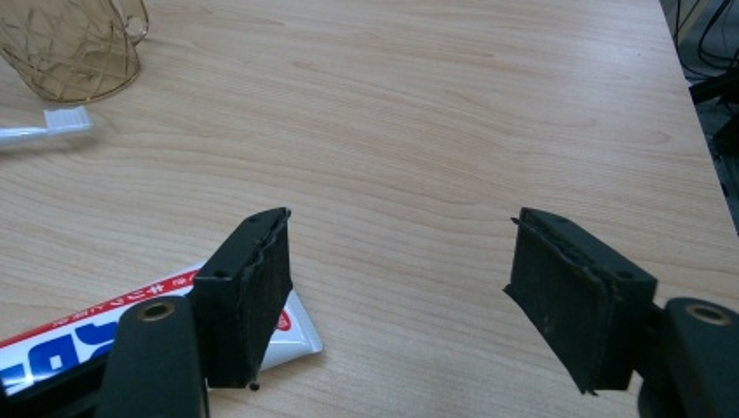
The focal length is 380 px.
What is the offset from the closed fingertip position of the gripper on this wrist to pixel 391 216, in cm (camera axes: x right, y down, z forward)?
(0.3, -0.2, 8.3)

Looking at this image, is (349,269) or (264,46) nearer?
(349,269)

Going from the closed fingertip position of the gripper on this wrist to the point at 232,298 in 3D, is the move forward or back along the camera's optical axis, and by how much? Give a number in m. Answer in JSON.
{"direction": "back", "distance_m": 0.044}

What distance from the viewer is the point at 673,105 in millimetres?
253

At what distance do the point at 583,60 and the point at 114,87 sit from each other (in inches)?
13.52

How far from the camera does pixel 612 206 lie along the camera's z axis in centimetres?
20.0

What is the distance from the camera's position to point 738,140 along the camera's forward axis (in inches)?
40.78

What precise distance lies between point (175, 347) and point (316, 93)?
8.96 inches

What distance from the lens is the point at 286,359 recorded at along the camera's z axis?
0.14m

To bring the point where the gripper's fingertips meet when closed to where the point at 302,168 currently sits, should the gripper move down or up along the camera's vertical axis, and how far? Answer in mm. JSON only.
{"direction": "up", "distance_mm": 30}

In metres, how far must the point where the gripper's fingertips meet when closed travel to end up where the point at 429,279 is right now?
0.07

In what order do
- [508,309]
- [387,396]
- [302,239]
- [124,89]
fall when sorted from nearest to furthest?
[387,396]
[508,309]
[302,239]
[124,89]

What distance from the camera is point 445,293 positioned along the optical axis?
6.66 inches

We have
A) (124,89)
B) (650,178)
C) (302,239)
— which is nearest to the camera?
(302,239)

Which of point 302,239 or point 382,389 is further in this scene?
point 302,239

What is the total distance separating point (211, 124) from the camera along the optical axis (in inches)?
9.48

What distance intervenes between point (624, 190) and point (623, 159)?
2.6cm

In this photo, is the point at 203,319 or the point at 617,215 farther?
the point at 617,215

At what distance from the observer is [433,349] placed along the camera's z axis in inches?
6.07

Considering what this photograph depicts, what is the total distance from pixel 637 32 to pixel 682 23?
1.16 metres

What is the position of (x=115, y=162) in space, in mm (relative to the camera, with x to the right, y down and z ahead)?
(-148, -27, 220)

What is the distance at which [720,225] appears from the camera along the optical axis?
0.19 meters

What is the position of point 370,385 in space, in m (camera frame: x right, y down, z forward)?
(0.001, 0.068, 0.145)

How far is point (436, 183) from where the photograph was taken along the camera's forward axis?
0.688ft

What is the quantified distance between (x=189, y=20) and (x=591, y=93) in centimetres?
33.0

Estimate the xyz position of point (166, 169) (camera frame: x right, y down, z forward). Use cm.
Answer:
(-11.6, -2.2, 21.6)

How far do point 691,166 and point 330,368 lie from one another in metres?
0.23
